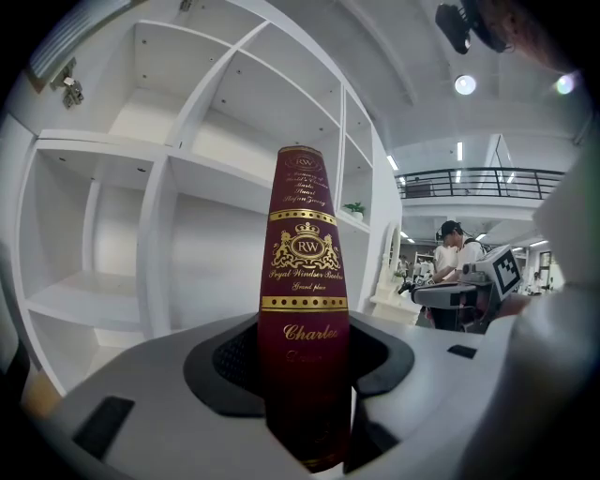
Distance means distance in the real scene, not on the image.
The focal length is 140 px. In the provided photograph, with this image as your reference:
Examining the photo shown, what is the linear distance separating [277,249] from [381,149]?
1855 millimetres

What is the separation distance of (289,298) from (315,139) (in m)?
0.596

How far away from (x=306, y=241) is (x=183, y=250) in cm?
46.7

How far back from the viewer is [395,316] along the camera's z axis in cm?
104.2

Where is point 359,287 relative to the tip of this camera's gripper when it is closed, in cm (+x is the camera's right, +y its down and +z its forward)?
(26.4, 15.7, 49.8)

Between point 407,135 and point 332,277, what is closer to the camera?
point 332,277

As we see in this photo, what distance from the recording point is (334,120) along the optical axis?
0.383 m

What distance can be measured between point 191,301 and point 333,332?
1.713ft

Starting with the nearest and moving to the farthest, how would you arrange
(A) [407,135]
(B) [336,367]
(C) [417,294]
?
(B) [336,367]
(C) [417,294]
(A) [407,135]

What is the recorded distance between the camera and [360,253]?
62.5 cm

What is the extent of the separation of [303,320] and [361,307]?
137.5 centimetres

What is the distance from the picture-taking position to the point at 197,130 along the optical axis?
1.020ft

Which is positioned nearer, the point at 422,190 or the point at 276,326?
the point at 276,326

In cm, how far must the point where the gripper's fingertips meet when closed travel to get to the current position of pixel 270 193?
24.7

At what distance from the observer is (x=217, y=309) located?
17.55 inches

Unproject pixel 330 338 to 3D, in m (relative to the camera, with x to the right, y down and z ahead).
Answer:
(0.017, 0.054, 0.069)

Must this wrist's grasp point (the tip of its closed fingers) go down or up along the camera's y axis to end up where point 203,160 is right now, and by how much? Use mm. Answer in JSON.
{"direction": "up", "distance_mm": 178}

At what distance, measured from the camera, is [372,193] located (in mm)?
598

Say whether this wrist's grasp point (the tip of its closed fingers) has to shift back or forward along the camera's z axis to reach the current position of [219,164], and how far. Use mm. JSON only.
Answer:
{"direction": "forward", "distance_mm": 83}

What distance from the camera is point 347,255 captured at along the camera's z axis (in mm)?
674

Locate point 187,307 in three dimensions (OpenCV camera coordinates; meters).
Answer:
(-0.382, 0.221, 0.377)

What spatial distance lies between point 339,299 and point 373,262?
1350 millimetres

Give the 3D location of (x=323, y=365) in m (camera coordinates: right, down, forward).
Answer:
(0.013, 0.069, 0.064)

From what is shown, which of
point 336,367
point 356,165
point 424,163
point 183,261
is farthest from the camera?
point 424,163

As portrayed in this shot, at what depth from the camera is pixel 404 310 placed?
99.1 cm

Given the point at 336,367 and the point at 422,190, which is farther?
the point at 422,190

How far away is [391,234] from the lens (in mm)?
1387
